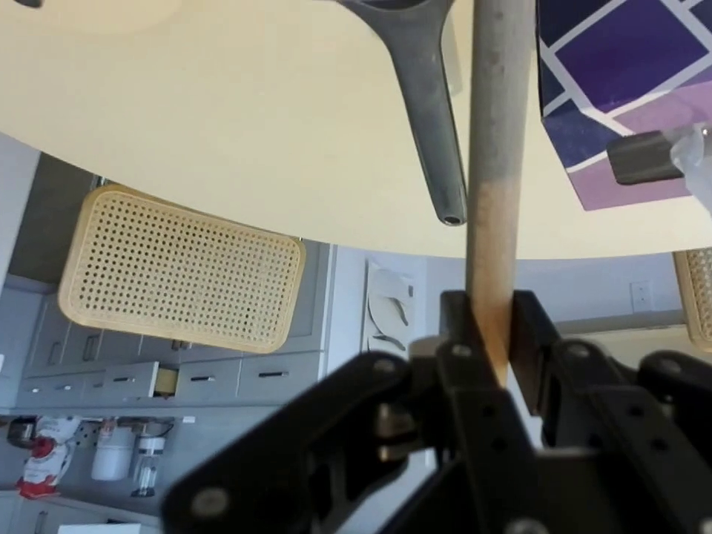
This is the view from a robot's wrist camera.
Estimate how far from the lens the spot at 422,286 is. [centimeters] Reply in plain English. The z-distance from the camera to the spot at 422,286 is 251.1 centimeters.
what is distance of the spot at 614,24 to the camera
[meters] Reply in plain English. From the viewpoint of this photo, the spot at 614,24 is 0.271 meters away.
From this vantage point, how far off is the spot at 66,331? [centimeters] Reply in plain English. From the viewpoint of this photo, the spot at 66,331 is 343.9 centimeters away.
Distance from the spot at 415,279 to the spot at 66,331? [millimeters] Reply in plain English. The direct distance between the spot at 66,331 and the spot at 415,279 works out to 2278 millimeters.
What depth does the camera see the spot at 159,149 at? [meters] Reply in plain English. In camera coordinates, the spot at 159,149 has a depth of 0.582 meters.
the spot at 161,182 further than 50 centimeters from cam yes
